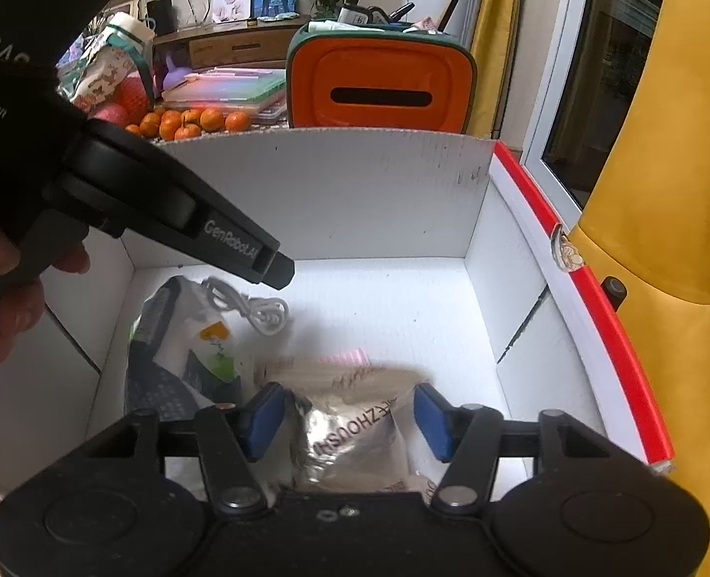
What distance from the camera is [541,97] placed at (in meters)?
1.16

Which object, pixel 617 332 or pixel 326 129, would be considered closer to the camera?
pixel 617 332

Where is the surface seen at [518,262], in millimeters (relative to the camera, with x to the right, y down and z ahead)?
(95, -16, 200)

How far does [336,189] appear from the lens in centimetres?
23.9

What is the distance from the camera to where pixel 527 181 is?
185 mm

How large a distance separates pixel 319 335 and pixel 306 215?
83 mm

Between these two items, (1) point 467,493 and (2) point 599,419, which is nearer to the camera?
(1) point 467,493

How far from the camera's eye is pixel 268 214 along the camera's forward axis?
24.9 cm

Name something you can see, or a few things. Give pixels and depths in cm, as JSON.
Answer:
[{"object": "white box", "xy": [328, 199], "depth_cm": 24.5}, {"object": "silver packet", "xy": [353, 441], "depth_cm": 14.1}]

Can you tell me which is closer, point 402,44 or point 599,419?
point 599,419

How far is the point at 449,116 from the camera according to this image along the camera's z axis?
0.35 meters

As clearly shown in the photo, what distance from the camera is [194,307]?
0.17 metres

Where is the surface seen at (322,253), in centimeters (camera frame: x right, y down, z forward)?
(-2.5, -2.7, 27.9)

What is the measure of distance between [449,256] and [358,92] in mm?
187

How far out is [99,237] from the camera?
0.21m

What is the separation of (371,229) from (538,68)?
4.460 feet

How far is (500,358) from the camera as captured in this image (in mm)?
224

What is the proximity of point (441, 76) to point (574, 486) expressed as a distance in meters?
0.36
